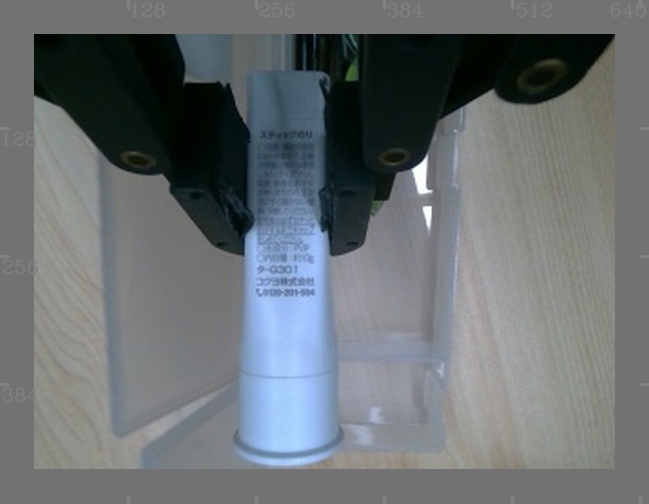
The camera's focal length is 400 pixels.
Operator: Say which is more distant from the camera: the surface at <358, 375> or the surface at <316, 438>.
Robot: The surface at <358, 375>.
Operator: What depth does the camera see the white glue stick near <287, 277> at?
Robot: About 8.6 cm.
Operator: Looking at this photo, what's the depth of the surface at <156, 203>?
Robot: About 17.8 cm.
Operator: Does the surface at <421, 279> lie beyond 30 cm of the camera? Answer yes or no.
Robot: No.
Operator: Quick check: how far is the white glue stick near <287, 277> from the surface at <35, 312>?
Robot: About 16.3 cm.
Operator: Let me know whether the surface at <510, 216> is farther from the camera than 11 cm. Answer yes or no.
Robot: Yes.
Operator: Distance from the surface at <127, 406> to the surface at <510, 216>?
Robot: About 20.2 cm.
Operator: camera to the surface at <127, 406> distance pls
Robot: About 18.9 cm.
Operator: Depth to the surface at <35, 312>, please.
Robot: About 18.4 cm.
